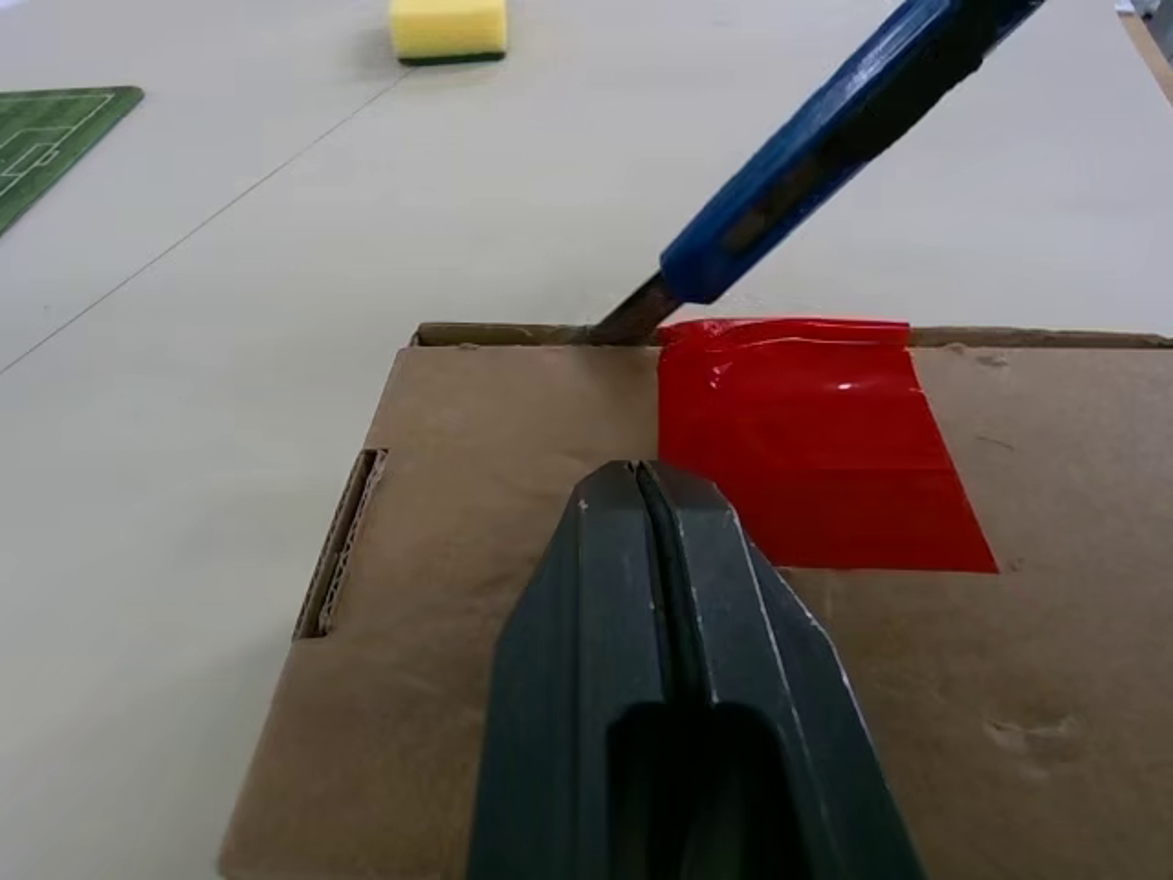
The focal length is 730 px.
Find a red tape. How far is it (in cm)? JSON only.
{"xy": [800, 413], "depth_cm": 11.7}
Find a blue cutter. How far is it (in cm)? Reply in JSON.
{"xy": [935, 41], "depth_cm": 9.1}
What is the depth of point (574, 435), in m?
0.116
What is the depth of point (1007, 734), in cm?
8.2
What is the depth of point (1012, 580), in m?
0.096
